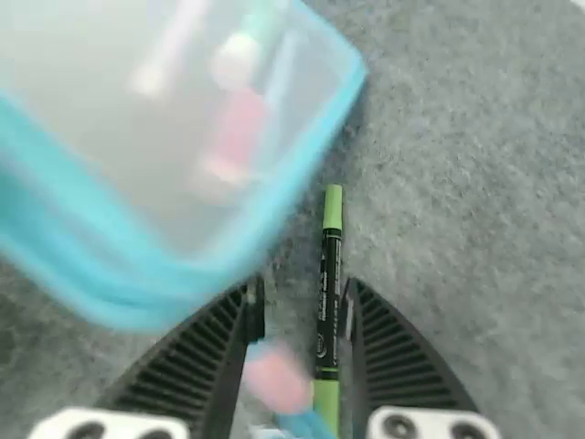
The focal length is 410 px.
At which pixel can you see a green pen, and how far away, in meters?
(328,265), 0.217 meters

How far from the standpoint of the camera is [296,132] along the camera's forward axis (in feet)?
0.81

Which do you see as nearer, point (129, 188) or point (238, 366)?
point (238, 366)

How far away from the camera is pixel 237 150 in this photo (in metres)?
0.24

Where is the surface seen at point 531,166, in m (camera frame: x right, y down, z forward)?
(0.148, -0.034, 0.266)

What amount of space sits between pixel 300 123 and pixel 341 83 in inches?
1.60

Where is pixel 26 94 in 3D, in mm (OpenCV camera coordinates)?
(-148, -67, 221)

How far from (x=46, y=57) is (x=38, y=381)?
0.565 feet

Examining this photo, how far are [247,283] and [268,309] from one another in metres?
0.09

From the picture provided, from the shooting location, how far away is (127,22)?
0.815 feet

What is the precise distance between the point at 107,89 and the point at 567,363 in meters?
0.30

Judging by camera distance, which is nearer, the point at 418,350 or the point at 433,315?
the point at 418,350

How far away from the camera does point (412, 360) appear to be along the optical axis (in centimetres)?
9.4

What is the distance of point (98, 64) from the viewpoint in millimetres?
236

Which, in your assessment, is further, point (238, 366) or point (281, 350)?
point (281, 350)

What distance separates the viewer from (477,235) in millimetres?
244

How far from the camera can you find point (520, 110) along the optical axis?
0.28m

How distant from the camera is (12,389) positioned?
0.18m
